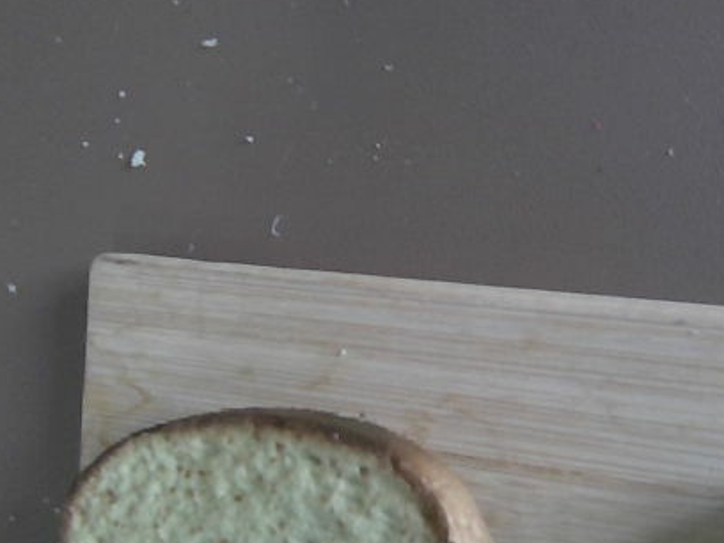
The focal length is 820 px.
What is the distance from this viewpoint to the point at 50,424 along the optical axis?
0.784ft

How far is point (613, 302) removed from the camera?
177 millimetres

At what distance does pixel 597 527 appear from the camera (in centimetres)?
17.5

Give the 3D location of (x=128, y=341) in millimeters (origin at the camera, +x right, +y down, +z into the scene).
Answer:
(-59, 18, 212)

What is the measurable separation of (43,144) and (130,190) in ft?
0.103

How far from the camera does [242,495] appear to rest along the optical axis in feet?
0.558

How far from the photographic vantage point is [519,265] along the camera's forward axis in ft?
0.654

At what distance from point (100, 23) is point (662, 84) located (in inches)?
6.01

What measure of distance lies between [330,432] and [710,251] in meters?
0.097

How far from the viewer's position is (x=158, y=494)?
0.584 ft

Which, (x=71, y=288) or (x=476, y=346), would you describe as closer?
(x=476, y=346)

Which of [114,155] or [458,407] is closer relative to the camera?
[458,407]

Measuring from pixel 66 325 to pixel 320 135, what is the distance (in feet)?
0.301

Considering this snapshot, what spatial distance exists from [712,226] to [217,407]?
126 mm

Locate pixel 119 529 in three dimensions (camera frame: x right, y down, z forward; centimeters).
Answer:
(-5.3, 5.7, 18.1)

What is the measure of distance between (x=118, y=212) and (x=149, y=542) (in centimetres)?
9.6

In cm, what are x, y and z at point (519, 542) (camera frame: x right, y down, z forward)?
(3.5, 6.1, 18.0)

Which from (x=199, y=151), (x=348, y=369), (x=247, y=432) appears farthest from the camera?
(x=199, y=151)

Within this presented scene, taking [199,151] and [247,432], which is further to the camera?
[199,151]

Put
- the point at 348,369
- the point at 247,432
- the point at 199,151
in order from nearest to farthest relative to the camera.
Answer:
the point at 247,432 < the point at 348,369 < the point at 199,151

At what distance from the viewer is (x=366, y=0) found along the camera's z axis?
0.214 m

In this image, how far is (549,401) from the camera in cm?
17.9

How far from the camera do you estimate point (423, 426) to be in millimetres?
188
